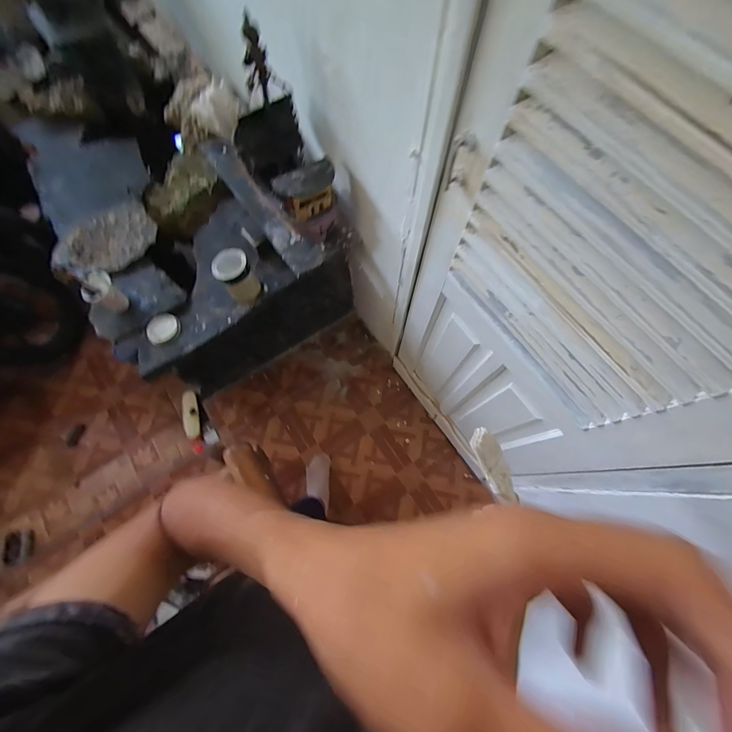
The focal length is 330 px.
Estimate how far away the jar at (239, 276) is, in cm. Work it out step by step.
Endpoints: (218, 253), (258, 296)
Real span: about 19.7 cm
Apparent span = sqrt((258 - 218)^2 + (296 - 253)^2) = 59 px
Depth = focal length * real span / apparent span = 330 * 19.7 / 59 = 110.2 cm
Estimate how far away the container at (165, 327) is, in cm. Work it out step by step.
Endpoints: (146, 337), (178, 320)
Real span: about 12.4 cm
Apparent span = sqrt((178 - 146)^2 + (337 - 320)^2) = 36 px
Depth = focal length * real span / apparent span = 330 * 12.4 / 36 = 113.7 cm
